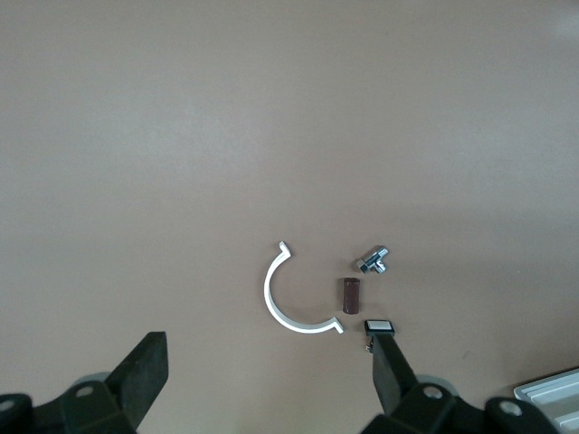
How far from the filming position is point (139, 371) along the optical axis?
4.95 inches

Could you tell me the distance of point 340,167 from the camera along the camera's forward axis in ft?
2.056

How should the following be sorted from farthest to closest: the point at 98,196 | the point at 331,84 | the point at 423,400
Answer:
the point at 98,196, the point at 331,84, the point at 423,400

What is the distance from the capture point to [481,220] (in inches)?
24.80

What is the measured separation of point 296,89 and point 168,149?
252 mm

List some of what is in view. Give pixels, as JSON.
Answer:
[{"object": "white half ring", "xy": [278, 312]}]

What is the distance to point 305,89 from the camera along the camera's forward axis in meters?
0.611

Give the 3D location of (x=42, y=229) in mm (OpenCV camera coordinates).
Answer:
(-473, 16, 660)

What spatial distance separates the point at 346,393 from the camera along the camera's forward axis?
0.684 metres

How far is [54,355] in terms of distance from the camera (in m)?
0.694

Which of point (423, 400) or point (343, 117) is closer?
point (423, 400)

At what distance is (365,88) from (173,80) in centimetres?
33.7

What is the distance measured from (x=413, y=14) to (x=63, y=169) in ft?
2.232

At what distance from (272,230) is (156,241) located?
8.70 inches

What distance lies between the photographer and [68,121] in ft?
2.070

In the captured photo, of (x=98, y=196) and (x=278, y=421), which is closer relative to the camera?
(x=98, y=196)

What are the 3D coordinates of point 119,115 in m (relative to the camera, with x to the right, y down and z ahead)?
(-0.310, -0.190, 0.626)

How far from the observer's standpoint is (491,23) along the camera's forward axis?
1.924 ft
